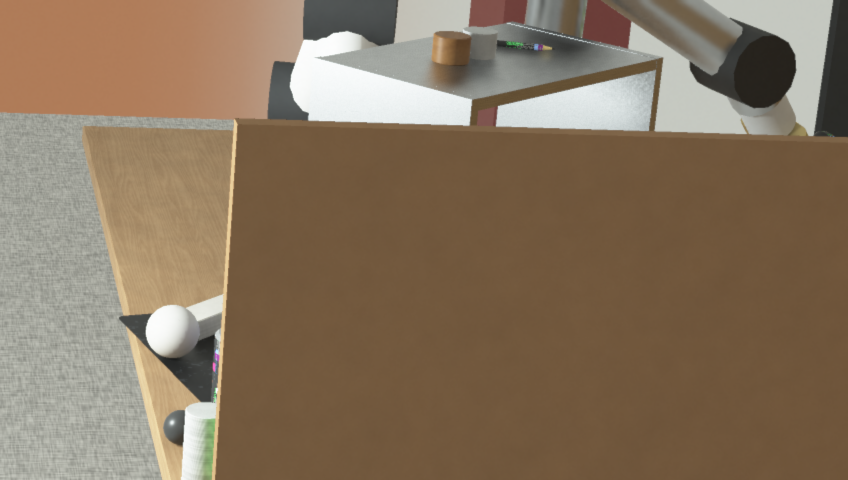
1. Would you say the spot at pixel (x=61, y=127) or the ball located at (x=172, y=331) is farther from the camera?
the spot at pixel (x=61, y=127)
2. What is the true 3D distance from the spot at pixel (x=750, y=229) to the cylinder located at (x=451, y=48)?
0.53 meters
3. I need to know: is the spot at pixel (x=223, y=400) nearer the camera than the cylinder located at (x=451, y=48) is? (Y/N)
Y
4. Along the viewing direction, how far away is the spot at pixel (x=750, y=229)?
1.98 meters
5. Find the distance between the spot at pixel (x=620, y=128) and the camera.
2.59 meters
